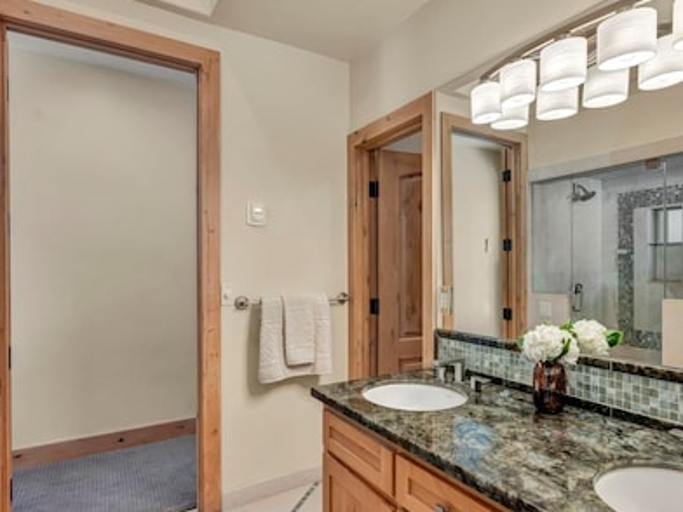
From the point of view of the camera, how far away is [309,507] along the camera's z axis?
2523mm

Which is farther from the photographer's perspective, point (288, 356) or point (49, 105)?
point (49, 105)

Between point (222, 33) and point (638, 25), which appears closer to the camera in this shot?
point (638, 25)

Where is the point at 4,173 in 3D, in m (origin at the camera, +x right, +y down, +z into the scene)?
(-1.32, -0.33, 2.22)

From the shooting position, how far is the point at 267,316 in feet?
8.63

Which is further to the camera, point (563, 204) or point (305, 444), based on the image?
point (305, 444)

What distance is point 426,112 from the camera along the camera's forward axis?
7.16 feet

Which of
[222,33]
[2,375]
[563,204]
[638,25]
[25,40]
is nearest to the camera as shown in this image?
[638,25]

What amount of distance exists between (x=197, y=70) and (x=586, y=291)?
7.05 feet

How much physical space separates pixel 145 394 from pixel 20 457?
2.34ft

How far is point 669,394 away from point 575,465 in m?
0.40

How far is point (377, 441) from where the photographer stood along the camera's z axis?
141cm

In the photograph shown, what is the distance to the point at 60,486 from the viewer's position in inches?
117

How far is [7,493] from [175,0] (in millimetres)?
2266

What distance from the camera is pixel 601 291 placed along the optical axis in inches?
54.6

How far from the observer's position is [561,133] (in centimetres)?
155

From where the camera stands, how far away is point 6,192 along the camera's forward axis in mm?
2236

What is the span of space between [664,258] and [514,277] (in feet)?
2.05

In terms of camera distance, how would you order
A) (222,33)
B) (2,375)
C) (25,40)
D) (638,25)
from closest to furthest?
(638,25)
(2,375)
(222,33)
(25,40)

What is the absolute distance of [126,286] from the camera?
3570mm

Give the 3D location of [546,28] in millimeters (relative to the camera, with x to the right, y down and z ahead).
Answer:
(713, -784, 1572)

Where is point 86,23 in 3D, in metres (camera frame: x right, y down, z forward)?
(-1.07, -1.00, 2.35)

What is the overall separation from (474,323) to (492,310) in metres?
0.12
